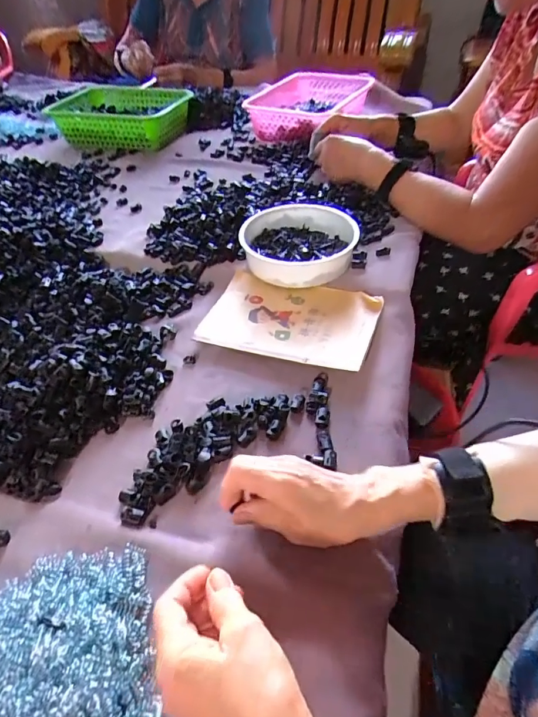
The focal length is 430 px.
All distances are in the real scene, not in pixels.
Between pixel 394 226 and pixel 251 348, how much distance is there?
0.349m

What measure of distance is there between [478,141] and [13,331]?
0.797 metres

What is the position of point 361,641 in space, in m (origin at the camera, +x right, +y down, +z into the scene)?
(0.068, 0.208, 0.317)

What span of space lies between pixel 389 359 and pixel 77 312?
0.395 m

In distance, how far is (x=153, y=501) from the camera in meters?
0.386

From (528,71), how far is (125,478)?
34.57 inches

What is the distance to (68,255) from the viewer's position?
0.634 metres

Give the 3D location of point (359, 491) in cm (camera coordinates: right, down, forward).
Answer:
(6.9, 10.2, 33.2)

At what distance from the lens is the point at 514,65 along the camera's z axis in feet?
2.485

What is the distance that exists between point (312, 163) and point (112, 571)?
0.807 m

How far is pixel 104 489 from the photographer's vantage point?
1.319ft

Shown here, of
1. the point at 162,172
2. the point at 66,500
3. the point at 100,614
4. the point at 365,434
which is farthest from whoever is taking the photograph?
the point at 162,172

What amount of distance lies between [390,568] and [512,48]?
2.981 feet

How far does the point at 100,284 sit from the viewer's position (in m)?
0.585

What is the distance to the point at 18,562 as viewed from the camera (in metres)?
0.355

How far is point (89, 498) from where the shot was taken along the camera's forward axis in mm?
396

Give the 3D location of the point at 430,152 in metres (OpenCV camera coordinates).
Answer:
(0.344, -0.439, 0.917)

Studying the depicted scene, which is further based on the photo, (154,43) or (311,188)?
(154,43)

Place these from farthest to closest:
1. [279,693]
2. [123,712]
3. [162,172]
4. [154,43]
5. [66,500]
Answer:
[154,43], [162,172], [66,500], [123,712], [279,693]

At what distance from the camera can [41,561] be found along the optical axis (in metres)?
0.352

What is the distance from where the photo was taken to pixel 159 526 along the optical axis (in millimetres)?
376

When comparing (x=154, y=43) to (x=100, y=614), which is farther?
(x=154, y=43)

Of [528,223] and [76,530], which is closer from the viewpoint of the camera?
[76,530]
